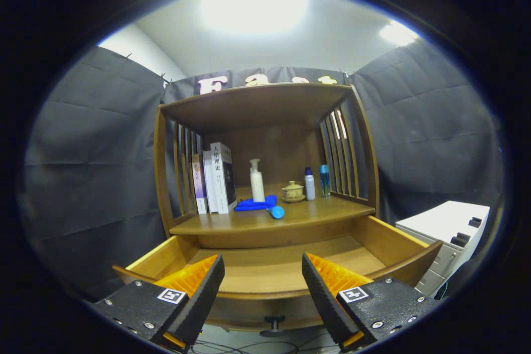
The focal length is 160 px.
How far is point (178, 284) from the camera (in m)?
0.084
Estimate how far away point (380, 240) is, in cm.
27.7
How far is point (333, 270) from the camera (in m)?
0.104
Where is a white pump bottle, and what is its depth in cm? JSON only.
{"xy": [255, 174], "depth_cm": 59.2}
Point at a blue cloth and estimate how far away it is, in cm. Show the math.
Pixel: (247, 205)
Endpoints: (235, 207), (276, 200)
Apparent size = sqrt((276 - 235)**2 + (207 - 200)**2) = 42 px
True size ~ 14.7 cm
Depth = focal length * true size / apparent size = 160 * 14.7 / 42 = 56.0 cm
